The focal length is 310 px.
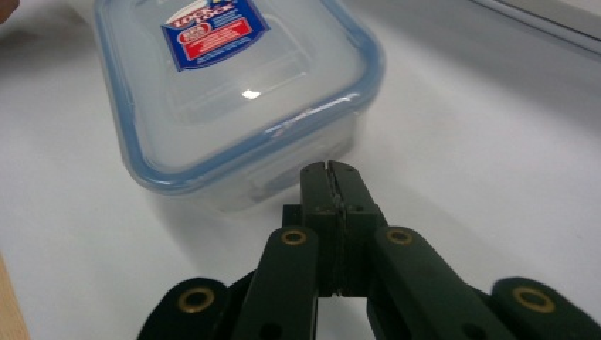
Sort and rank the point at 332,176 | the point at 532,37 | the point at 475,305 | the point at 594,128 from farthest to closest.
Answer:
the point at 532,37 > the point at 594,128 > the point at 332,176 > the point at 475,305

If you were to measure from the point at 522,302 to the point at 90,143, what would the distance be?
7.91 inches

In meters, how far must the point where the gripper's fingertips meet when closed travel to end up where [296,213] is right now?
0.024

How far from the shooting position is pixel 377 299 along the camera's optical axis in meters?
0.070

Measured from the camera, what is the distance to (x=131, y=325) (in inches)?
4.97

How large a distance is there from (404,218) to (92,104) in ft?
0.620

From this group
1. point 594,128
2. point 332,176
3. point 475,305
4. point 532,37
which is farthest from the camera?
point 532,37

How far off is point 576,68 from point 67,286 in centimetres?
25.5

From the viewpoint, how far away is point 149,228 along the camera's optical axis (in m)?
0.144

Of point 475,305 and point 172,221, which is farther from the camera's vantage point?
point 172,221

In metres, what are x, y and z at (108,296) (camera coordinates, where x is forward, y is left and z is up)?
(0.133, 0.083, -0.055)

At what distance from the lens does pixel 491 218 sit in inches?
4.74

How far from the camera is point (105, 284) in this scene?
13.6cm

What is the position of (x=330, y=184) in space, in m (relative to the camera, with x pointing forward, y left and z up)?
(0.095, -0.010, -0.004)

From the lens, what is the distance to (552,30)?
150 mm

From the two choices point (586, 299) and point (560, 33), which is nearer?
point (586, 299)

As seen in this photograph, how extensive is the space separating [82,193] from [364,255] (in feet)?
0.501

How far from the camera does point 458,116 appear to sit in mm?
142

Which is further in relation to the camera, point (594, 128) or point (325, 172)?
point (594, 128)

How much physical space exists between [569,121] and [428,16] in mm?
88

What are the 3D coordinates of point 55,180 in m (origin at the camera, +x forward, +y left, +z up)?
(0.165, 0.131, -0.005)

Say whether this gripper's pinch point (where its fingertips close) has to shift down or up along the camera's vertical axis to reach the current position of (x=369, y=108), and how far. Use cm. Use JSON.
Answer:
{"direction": "up", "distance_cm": 3.9}

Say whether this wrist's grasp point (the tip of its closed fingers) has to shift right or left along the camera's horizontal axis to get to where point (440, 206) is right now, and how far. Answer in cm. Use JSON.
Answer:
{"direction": "right", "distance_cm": 4.9}

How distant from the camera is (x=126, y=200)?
6.01 inches

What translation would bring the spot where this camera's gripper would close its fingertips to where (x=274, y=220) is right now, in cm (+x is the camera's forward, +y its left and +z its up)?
(2.1, 2.0, -1.3)

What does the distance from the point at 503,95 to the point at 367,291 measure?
4.79 inches

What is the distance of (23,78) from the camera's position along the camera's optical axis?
0.673 feet
